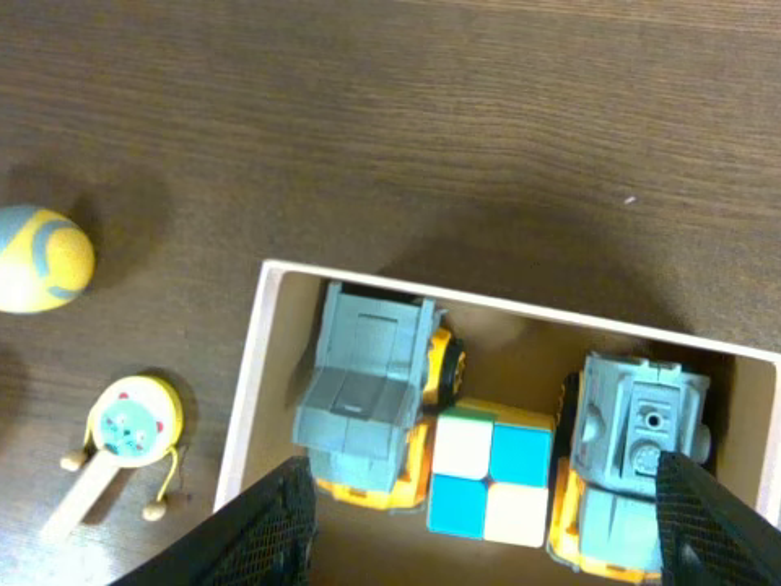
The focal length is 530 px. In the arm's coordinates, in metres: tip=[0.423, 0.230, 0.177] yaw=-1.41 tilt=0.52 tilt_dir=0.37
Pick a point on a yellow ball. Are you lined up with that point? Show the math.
Yellow ball: at (25, 254)
Spot straight below the gripper: (513, 386)
Offset right in the image ≈ -0.247 m
Offset up in the image ≈ 0.065 m
Image right, in the arm's axes = (cos(yaw), sin(yaw)) = (cos(-1.41), sin(-1.41)) = (0.160, -0.987)
Image up, in the arm's axes = (-sin(yaw), cos(yaw)) = (0.987, 0.160)
Move = offset right · image right + offset up · image up = -0.247 · (0.160, -0.987) + 0.065 · (0.987, 0.160) = (0.025, 0.254) m
Goal = tip + move = (0.423, 0.230) + (0.025, 0.254) = (0.448, 0.484) m
Length of the move = √(0.025² + 0.254²) = 0.255 m
Lined up (within 0.02 m)? 0.255 ≥ 0.02, so no
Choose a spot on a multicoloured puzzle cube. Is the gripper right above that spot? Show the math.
Multicoloured puzzle cube: at (492, 458)
Spot straight below the gripper: (513, 386)
Offset right in the image ≈ -0.007 m
Offset up in the image ≈ -0.026 m
Image right, in the arm's axes = (cos(yaw), sin(yaw)) = (cos(-1.41), sin(-1.41)) = (0.160, -0.987)
Image up, in the arm's axes = (-sin(yaw), cos(yaw)) = (0.987, 0.160)
Move = offset right · image right + offset up · image up = -0.007 · (0.160, -0.987) + (-0.026) · (0.987, 0.160) = (-0.027, 0.003) m
Goal = tip + move = (0.423, 0.230) + (-0.027, 0.003) = (0.396, 0.233) m
Length of the move = √((-0.027)² + 0.003²) = 0.027 m
Lined up (within 0.02 m)? 0.027 ≥ 0.02, so no
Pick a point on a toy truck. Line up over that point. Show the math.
Toy truck: at (389, 357)
Spot straight below the gripper: (513, 386)
Offset right in the image ≈ -0.050 m
Offset up in the image ≈ 0.017 m
Image right, in the arm's axes = (cos(yaw), sin(yaw)) = (cos(-1.41), sin(-1.41)) = (0.160, -0.987)
Image up, in the arm's axes = (-sin(yaw), cos(yaw)) = (0.987, 0.160)
Move = offset right · image right + offset up · image up = -0.050 · (0.160, -0.987) + 0.017 · (0.987, 0.160) = (0.009, 0.052) m
Goal = tip + move = (0.423, 0.230) + (0.009, 0.052) = (0.432, 0.282) m
Length of the move = √(0.009² + 0.052²) = 0.053 m
Lined up before moving (within 0.02 m)? 0.053 ≥ 0.02, so no
